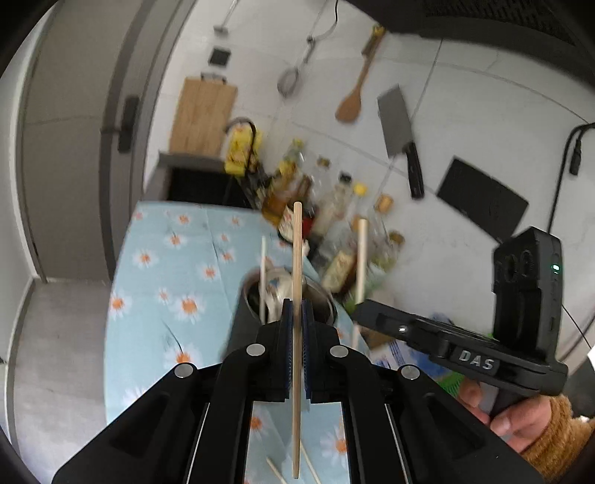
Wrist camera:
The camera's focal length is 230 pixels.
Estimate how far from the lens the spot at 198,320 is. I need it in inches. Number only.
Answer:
13.6
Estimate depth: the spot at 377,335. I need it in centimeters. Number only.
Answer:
41.0
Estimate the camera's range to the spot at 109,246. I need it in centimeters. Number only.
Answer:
102.1
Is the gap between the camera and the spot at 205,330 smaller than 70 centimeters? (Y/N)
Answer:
Y
